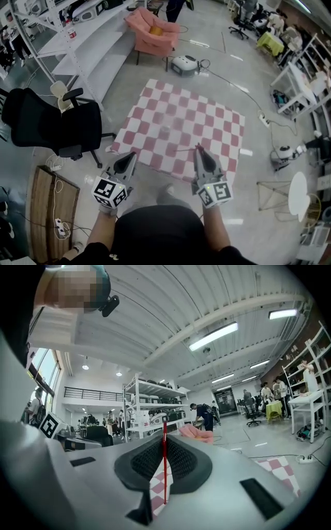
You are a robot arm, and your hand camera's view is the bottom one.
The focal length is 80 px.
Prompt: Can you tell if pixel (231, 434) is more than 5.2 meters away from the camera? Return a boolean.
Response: False

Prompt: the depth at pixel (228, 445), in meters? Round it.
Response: I'd say 1.63 meters.

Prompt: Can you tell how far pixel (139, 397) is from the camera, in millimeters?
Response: Roughly 1517 millimeters from the viewpoint.

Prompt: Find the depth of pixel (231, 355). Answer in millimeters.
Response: Close to 2216 millimeters.

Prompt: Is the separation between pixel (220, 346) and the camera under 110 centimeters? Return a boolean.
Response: False

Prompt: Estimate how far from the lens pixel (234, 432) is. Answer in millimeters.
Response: Looks like 2268 millimeters.

